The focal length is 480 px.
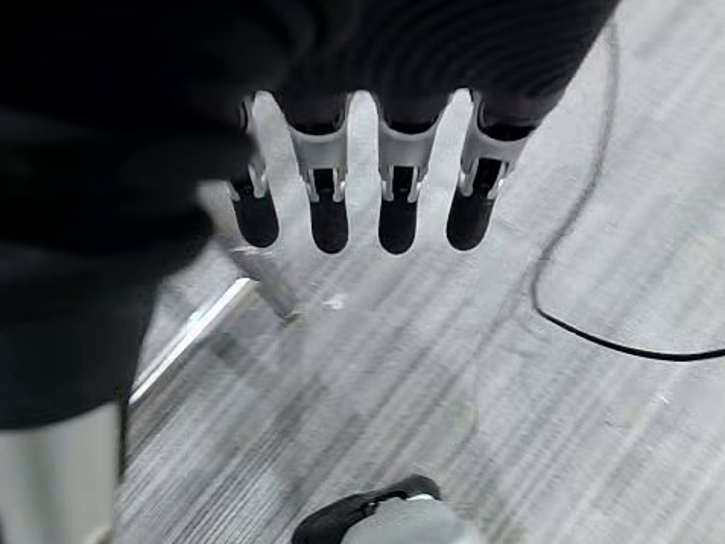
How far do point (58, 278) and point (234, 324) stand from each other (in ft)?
1.94

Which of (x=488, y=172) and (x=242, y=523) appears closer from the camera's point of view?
(x=488, y=172)

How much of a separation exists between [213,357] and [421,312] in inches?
11.59

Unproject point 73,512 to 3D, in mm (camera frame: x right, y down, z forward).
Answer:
(-80, 67, 126)

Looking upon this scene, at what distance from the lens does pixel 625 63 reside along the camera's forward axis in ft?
2.68

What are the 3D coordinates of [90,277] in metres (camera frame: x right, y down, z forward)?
(-0.053, 0.001, 0.094)

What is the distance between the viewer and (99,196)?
9.0 centimetres

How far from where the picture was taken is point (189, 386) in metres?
0.63

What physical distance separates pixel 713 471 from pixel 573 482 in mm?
182

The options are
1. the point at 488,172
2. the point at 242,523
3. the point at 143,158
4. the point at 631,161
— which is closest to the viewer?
the point at 143,158

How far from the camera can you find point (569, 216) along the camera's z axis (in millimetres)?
719

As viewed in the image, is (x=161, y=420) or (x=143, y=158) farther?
(x=161, y=420)

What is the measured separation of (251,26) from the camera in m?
0.09

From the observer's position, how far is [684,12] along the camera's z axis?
0.85m

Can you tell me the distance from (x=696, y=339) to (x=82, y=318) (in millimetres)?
759

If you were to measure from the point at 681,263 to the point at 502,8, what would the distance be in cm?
70.7

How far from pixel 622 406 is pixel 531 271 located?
0.22 meters

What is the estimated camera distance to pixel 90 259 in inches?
3.62

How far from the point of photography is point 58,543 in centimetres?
12.6

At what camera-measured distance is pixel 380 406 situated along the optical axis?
61.8 cm

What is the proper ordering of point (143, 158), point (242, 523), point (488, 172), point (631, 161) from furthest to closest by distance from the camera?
point (631, 161) → point (242, 523) → point (488, 172) → point (143, 158)

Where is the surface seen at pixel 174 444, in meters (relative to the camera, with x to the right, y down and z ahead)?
(-0.248, 0.226, 0.606)

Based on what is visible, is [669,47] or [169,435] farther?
[669,47]
